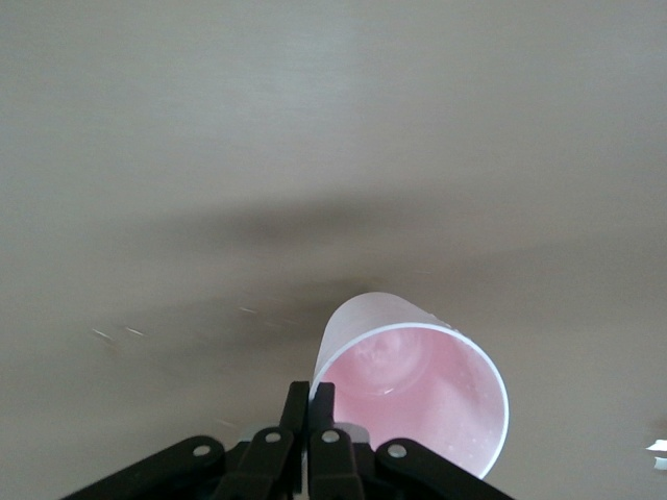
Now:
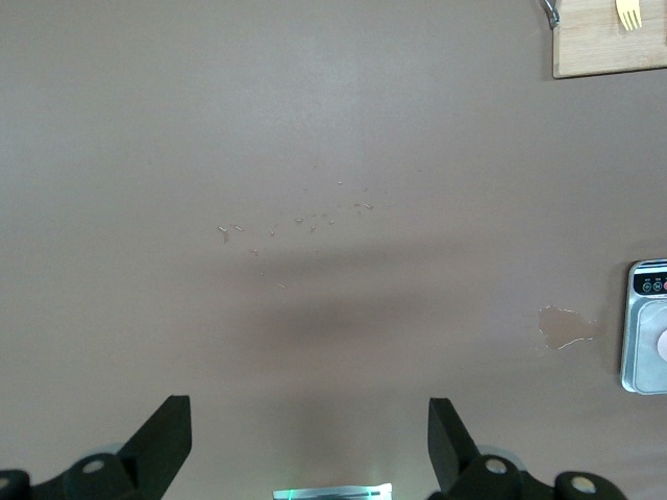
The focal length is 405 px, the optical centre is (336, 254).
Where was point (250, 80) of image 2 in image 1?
[137, 44]
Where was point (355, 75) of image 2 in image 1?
[359, 30]
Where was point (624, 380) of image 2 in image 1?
out of view
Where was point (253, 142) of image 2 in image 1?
[156, 173]
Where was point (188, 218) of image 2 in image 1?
[37, 327]
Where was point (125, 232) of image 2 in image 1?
out of view
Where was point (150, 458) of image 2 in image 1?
on the gripper
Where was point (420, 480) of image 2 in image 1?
out of view
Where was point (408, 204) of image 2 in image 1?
[460, 275]
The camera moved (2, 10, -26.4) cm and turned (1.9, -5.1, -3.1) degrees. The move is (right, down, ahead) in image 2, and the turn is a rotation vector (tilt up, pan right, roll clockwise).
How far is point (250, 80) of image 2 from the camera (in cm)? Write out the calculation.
Match in image 1: (137, 44)
Lens distortion: small
Corrected for the turn = (137, 44) rotated by (-1.9, 5.1, 3.1) degrees = (193, 59)
Shift in x = 193 − 250 = -57 px
Pixels from centre = 193 − 336 = -143 px
Depth = (focal length × move right − pixels from centre × move ahead) / shift = (405 × 2 − (-143) × (-26.4)) / (-57) = (810 − 3775.2) / (-57) = -2965.2 / (-57) = 52.0 cm
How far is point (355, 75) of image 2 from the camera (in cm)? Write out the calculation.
Match in image 1: (359, 30)
Lens distortion: small
Corrected for the turn = (359, 30) rotated by (-1.9, 5.1, 3.1) degrees = (406, 48)
Shift in x = 406 − 355 = 51 px
Pixels from centre = 406 − 336 = 70 px
Depth = (focal length × move right − pixels from centre × move ahead) / shift = (405 × 2 − 70 × (-26.4)) / 51 = (810 − (-1848)) / 51 = 2658 / 51 = 52.1 cm
